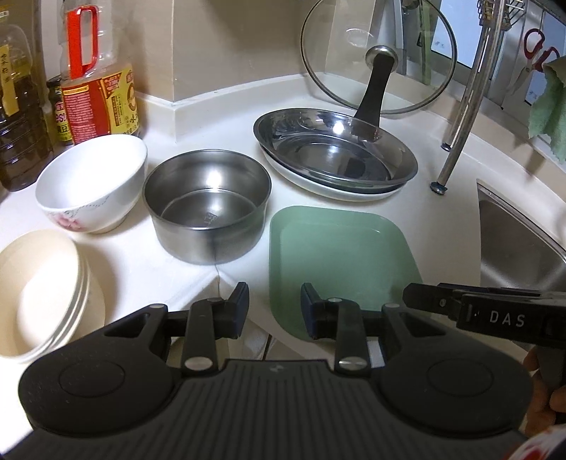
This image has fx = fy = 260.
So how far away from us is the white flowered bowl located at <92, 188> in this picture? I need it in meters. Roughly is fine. 0.24 meters.
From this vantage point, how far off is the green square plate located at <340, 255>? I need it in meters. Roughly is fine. 0.24 meters.
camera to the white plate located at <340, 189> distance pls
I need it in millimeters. 258 millimeters.
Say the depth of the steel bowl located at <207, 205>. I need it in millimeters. 271 millimeters.
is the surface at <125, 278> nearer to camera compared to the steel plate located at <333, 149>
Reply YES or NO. YES.
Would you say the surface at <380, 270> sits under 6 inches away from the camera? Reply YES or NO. NO.
